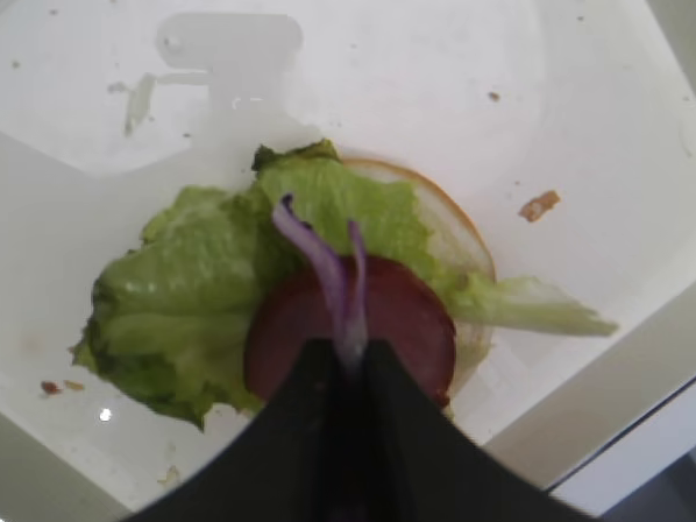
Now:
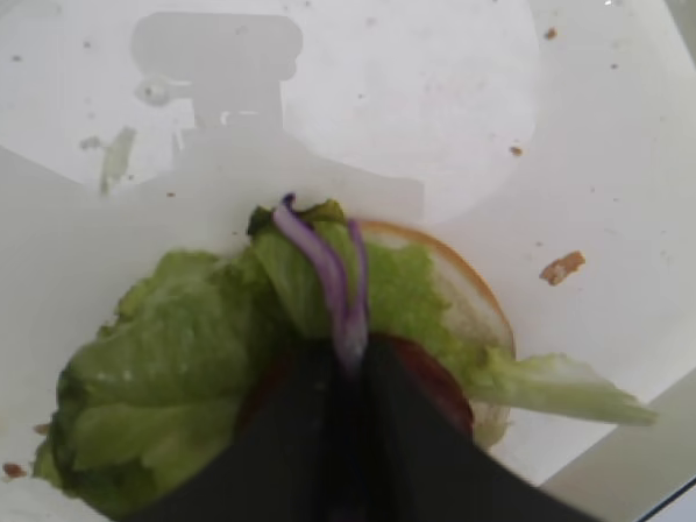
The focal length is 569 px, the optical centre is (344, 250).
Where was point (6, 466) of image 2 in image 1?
[44, 384]
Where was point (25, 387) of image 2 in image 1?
[59, 309]
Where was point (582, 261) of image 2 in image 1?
[557, 200]
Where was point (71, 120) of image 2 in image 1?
[99, 67]
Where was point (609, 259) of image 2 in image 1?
[583, 200]
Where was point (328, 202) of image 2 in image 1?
[323, 141]
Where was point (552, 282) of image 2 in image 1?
[530, 219]
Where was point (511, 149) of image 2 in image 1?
[490, 95]
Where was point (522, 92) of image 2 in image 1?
[501, 43]
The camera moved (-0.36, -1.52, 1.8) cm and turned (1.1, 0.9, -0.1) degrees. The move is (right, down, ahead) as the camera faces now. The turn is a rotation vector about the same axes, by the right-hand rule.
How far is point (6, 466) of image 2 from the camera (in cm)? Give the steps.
In image 1: (44, 384)
Lens distortion: small
Without the rotation = (44, 384) rotated by (-1.1, -0.9, 0.1) degrees = (31, 396)
Shift in y = 396 - 466 = -70 px
Pixels from centre = 396 - 250 = 146 px
Depth = (focal length × move down - pixels from centre × move ahead) / shift = (569 × (-1.52) - 146 × 1.8) / (-70) = (-864.88 - 262.8) / (-70) = -1127.68 / (-70) = 16.1 cm
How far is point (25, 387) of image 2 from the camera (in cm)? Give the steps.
In image 1: (59, 309)
Lens distortion: small
Without the rotation = (59, 309) rotated by (-1.1, -0.9, 0.1) degrees = (47, 320)
Shift in y = 320 - 387 = -67 px
Pixels from centre = 320 - 250 = 70 px
Depth = (focal length × move down - pixels from centre × move ahead) / shift = (569 × (-1.52) - 70 × 1.8) / (-67) = (-864.88 - 126) / (-67) = -990.88 / (-67) = 14.8 cm
